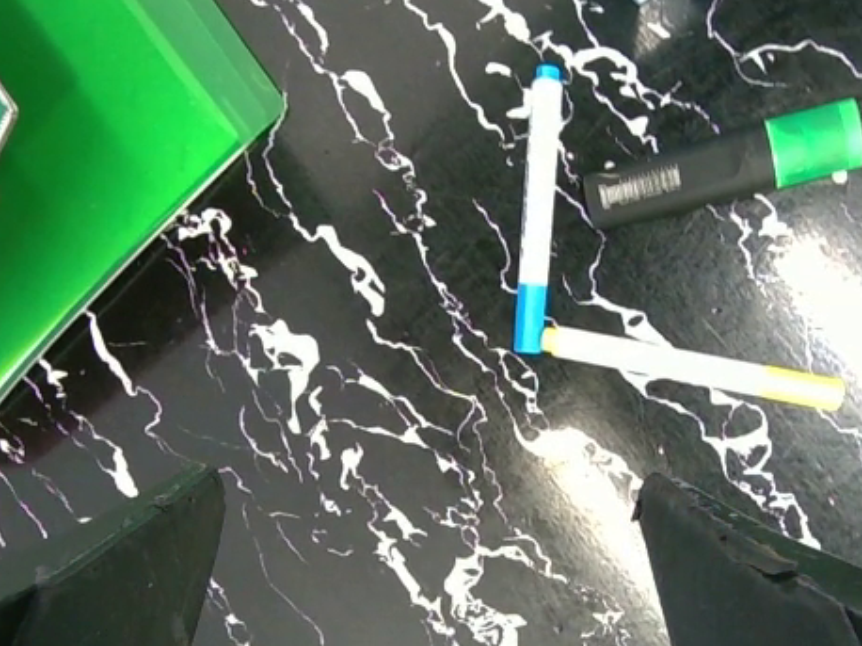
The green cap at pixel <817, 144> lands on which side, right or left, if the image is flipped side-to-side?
Left.
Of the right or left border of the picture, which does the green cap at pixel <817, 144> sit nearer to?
Right.
